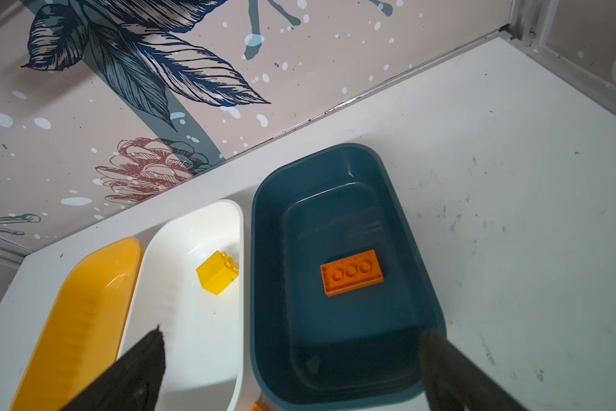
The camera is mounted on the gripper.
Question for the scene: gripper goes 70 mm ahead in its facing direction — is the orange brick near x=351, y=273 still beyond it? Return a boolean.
true

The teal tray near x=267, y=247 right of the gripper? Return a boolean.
false

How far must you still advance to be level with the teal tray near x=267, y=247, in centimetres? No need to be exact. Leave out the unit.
19

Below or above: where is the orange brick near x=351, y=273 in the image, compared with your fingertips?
above

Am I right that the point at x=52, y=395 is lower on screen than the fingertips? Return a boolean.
true

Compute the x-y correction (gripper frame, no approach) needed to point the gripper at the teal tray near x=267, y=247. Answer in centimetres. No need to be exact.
3 left, 11 down

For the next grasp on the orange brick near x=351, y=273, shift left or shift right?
right

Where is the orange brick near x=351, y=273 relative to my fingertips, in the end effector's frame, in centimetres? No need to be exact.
6 right, 11 down, 16 forward

